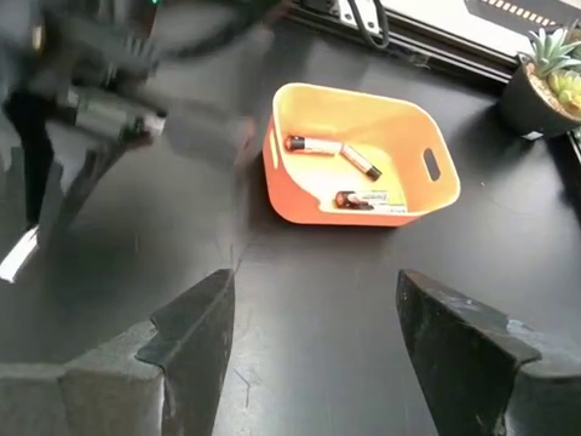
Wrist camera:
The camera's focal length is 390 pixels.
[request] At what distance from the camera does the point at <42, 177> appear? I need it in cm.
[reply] 19.4 centimetres
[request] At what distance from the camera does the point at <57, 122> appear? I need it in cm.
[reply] 17.2 centimetres
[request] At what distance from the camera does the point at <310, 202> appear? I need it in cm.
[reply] 27.7 centimetres
